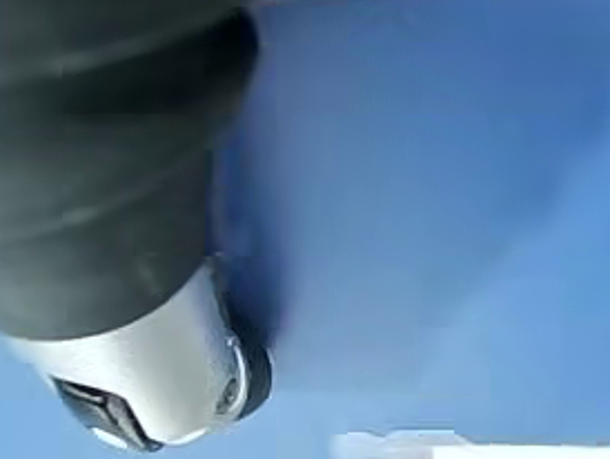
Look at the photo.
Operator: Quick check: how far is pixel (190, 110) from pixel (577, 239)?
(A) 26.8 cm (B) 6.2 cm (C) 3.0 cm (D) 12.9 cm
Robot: (B)
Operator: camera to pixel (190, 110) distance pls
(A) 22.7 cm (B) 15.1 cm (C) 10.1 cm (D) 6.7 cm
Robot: (D)
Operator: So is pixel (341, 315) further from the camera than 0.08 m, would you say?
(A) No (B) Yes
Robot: (B)
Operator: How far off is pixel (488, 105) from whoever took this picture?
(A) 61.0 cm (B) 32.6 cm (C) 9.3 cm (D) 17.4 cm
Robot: (C)
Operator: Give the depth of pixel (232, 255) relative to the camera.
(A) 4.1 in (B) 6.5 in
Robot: (A)
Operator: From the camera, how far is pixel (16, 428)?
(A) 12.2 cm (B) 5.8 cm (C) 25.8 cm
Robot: (A)
